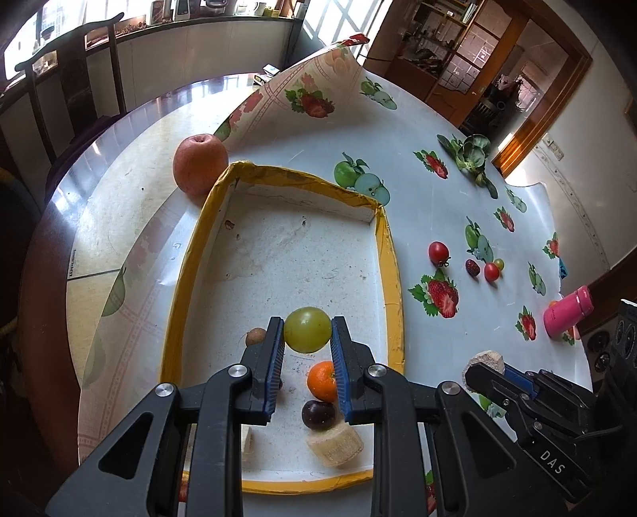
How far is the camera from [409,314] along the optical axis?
263 mm

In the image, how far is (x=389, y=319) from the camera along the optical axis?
225mm

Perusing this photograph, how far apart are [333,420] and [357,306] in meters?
0.117

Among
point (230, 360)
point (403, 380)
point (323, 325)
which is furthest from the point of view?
point (230, 360)

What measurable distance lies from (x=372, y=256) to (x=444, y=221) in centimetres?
18.1

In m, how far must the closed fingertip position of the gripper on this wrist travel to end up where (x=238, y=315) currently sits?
0.100

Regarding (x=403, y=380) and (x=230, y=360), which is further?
(x=230, y=360)

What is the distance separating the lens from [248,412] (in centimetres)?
6.3

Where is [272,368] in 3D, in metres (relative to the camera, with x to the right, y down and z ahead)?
(-0.012, 0.038, 0.079)

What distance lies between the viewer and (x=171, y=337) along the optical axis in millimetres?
147

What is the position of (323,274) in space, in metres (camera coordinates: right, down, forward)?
(0.017, 0.014, 0.254)

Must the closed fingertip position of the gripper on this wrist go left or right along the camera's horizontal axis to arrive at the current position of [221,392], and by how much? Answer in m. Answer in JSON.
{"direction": "left", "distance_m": 0.025}

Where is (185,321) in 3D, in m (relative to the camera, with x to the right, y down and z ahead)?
(-0.097, 0.049, 0.175)

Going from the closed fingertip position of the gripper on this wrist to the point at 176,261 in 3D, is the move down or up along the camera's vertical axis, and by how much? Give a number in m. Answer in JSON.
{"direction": "up", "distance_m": 0.035}

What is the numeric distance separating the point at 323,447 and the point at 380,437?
0.427 feet

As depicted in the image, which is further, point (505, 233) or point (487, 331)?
point (505, 233)

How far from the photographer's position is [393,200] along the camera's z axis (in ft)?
1.122

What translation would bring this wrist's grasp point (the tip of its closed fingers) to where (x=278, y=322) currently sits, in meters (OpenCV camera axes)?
(-0.013, -0.006, -0.020)

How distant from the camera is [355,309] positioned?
0.799 ft

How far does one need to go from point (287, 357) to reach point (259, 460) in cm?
9.8

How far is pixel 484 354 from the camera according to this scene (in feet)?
0.420

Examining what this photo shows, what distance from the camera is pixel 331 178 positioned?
1.080 feet

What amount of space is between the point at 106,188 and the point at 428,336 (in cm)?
49.1

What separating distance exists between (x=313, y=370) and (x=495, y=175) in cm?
69.9

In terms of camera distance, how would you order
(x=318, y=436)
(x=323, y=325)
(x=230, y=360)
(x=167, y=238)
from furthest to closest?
1. (x=167, y=238)
2. (x=230, y=360)
3. (x=318, y=436)
4. (x=323, y=325)

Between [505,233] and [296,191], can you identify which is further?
[505,233]

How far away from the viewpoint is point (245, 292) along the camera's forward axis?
22.3cm
